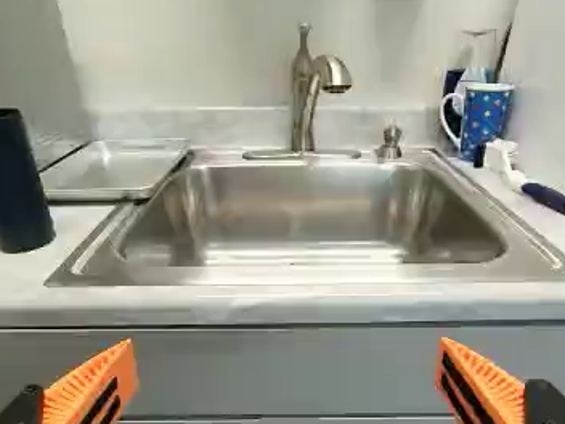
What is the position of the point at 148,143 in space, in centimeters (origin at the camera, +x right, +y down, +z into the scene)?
(-31.4, -15.4, 92.7)

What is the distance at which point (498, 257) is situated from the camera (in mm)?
485

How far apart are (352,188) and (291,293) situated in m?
0.469

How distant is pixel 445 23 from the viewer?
88.0cm

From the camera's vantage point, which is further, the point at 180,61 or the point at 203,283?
the point at 180,61

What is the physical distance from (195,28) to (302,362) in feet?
2.486

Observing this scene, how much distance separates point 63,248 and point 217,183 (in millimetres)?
382

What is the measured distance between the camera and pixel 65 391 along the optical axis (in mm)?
130

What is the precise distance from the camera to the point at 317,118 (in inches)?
36.86

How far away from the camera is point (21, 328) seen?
1.416ft

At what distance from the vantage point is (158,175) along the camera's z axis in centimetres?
77.0

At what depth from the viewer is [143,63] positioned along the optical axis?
0.917 meters

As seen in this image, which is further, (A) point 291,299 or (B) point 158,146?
(B) point 158,146

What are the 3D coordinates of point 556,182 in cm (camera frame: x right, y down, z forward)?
(45.9, -4.8, 65.0)

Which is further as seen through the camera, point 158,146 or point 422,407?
point 158,146

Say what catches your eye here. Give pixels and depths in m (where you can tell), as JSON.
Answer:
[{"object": "brush", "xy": [541, 191], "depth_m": 0.625}, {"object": "steel sink", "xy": [310, 217], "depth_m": 0.870}, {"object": "clear shallow tray", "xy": [116, 166]}, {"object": "blue dotted mug", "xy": [483, 114], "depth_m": 0.786}, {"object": "dark blue cup", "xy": [0, 179], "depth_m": 0.472}]

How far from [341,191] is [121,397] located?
2.409 ft

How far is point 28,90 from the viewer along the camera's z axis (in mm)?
697
